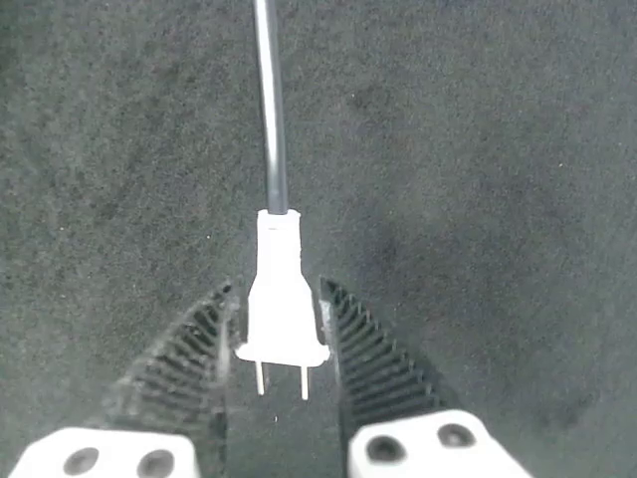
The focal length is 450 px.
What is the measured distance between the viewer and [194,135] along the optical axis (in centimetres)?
18.7

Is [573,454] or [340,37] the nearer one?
[340,37]

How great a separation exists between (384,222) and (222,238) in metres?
0.075

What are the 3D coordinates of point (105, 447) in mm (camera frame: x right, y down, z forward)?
(-34, 35, 74)

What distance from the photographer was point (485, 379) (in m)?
0.237

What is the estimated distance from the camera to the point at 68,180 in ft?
0.584

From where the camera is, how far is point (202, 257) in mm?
194

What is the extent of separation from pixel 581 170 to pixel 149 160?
21.0 centimetres

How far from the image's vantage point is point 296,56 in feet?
0.630

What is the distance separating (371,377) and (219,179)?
123mm

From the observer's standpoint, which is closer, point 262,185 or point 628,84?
point 262,185

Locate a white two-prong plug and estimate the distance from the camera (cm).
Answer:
[283,310], 12.1 cm

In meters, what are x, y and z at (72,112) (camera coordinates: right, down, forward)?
(-0.093, -0.046, 0.175)

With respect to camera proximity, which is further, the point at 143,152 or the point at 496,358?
the point at 496,358

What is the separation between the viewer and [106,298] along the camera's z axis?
18.7 cm

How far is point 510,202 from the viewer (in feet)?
0.741

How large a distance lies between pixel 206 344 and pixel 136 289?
10.1 cm

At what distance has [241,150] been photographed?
19.2 centimetres
